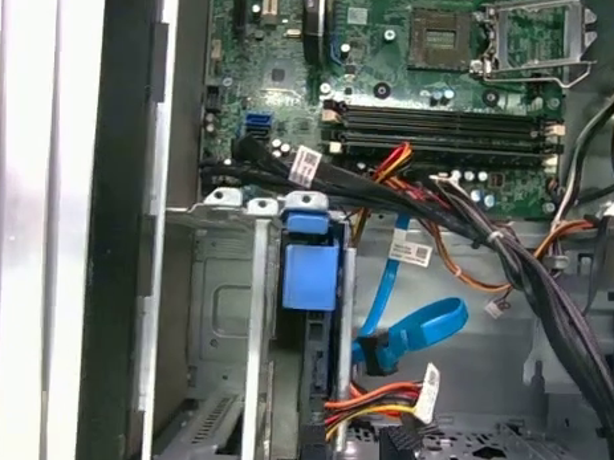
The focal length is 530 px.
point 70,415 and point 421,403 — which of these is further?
point 70,415

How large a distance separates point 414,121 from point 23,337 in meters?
0.314

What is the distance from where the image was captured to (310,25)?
298 millimetres

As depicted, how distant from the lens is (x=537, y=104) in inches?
14.12

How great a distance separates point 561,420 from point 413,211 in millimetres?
175

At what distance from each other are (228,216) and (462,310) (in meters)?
0.115

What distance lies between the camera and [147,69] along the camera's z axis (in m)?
0.204

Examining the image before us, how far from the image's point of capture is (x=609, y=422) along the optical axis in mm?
231

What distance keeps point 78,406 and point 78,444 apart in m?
0.014

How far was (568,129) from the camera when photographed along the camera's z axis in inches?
14.41

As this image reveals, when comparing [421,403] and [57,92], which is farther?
[57,92]

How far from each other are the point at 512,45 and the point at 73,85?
311mm

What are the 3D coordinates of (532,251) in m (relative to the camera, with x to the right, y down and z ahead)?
(0.156, 0.015, 0.359)

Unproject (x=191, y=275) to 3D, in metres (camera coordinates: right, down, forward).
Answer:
(-0.080, 0.032, 0.368)

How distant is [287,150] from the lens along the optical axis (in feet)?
1.152

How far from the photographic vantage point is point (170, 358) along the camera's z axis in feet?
0.994

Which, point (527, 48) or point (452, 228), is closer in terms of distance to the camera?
point (452, 228)

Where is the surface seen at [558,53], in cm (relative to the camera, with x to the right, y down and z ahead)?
(17.3, -12.1, 35.8)

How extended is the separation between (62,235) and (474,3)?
0.331 m

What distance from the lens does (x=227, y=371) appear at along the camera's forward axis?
36.7 centimetres

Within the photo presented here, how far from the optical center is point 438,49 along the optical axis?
0.361m

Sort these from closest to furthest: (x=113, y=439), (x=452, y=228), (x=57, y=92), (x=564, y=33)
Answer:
(x=113, y=439) < (x=452, y=228) < (x=564, y=33) < (x=57, y=92)

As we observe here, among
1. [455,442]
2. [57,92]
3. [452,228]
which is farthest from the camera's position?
[57,92]
